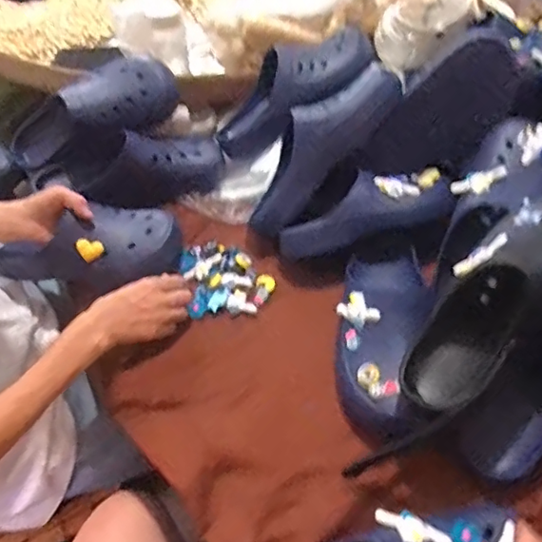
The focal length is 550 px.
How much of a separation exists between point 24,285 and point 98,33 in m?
0.612

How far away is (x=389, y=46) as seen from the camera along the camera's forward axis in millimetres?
950

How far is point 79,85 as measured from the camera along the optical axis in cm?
86.2

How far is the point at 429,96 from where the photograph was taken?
0.742 meters

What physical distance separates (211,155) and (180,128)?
3.06 inches

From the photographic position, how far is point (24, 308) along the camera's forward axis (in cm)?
76.5

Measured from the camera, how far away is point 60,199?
28.00 inches

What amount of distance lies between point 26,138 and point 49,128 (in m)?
0.055

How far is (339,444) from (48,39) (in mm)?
1006

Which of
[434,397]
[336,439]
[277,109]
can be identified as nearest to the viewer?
[434,397]

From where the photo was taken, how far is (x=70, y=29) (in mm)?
1141

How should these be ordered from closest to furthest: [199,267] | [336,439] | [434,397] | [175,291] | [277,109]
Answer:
[434,397] → [336,439] → [175,291] → [199,267] → [277,109]

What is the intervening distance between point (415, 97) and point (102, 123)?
1.492ft

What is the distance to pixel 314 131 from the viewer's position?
0.757 metres

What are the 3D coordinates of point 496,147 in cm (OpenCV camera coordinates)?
(29.0, -15.8, 71.0)

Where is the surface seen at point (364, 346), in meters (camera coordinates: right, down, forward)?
(0.106, 0.086, 0.626)

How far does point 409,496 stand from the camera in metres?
0.572

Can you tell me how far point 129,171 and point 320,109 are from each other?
0.296 m

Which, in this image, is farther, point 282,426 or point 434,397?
point 282,426

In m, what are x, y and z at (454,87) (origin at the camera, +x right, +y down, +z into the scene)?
(0.244, -0.244, 0.732)

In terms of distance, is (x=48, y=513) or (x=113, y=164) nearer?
(x=48, y=513)

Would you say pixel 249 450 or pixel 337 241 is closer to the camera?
pixel 249 450

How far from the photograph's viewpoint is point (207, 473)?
1.970 feet
